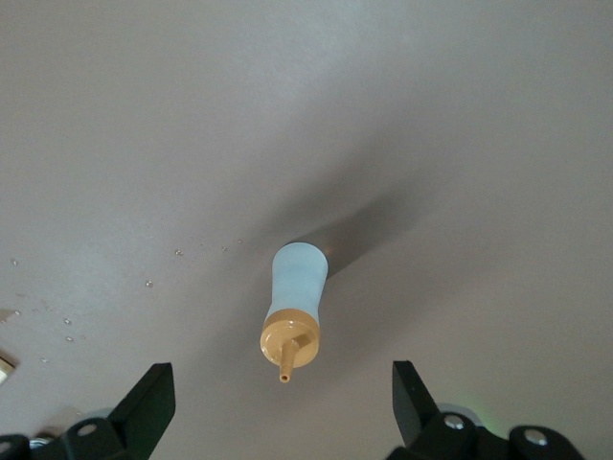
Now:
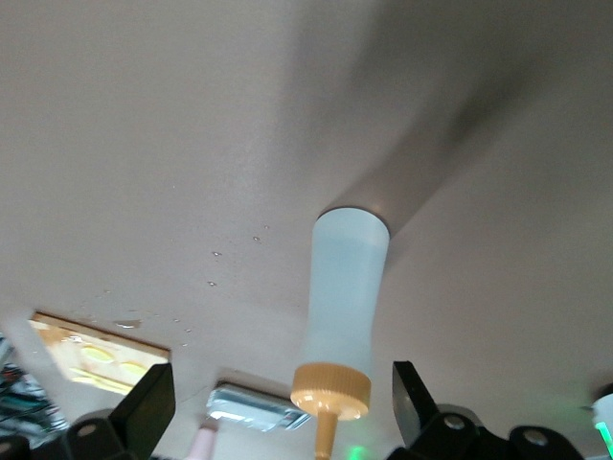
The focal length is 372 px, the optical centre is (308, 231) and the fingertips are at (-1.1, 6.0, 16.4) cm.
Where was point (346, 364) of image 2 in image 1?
[308, 313]
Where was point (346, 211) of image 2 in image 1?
[306, 245]
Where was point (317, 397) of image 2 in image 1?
[290, 327]
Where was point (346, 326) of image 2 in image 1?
[306, 298]
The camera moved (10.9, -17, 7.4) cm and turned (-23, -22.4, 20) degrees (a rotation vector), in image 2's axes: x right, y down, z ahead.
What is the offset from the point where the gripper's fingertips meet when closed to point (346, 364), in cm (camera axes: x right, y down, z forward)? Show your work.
Match in image 1: (308, 313)
Lens distortion: small
With the camera's turn undone = (308, 313) rotated by (23, 22.4, -20) degrees = (464, 130)
Shift in y = 130 - 364 = -234 px
Pixels from centre = 130 - 231 = -101 px
Depth = (focal length * move down - pixels from centre * move ahead) / shift = (372 * (-17) - (-101) * 7.4) / (-234) = (-6324 - (-747.4)) / (-234) = -5576.6 / (-234) = 23.8 cm
Right of the camera = (x - centre x) * depth / focal length = (346 - 308) * 23.8 / 372 = 2.4 cm
Down from the camera = (y - centre y) * depth / focal length = (364 - 231) * 23.8 / 372 = 8.5 cm
From the fingertips = (right, down, depth) - fingertips = (2.4, 8.5, 23.8) - (-1.1, 6.0, 16.4) = (3.5, 2.5, 7.4) cm
Between the fingers? no
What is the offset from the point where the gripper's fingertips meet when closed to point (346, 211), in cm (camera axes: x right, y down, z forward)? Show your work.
Match in image 1: (306, 245)
Lens distortion: small
With the camera's turn undone = (306, 245) rotated by (23, 22.4, -20) degrees = (440, 56)
Shift in y = 56 - 211 = -155 px
Pixels from centre = 56 - 231 = -175 px
Depth = (focal length * move down - pixels from centre * move ahead) / shift = (372 * (-17) - (-175) * 7.4) / (-155) = (-6324 - (-1295)) / (-155) = -5029 / (-155) = 32.4 cm
Right of the camera = (x - centre x) * depth / focal length = (346 - 308) * 32.4 / 372 = 3.3 cm
Down from the camera = (y - centre y) * depth / focal length = (211 - 231) * 32.4 / 372 = -1.7 cm
From the fingertips = (right, down, depth) - fingertips = (3.3, -1.7, 32.4) - (-1.1, 6.0, 16.4) = (4.4, -7.7, 16.0) cm
Between the fingers? no
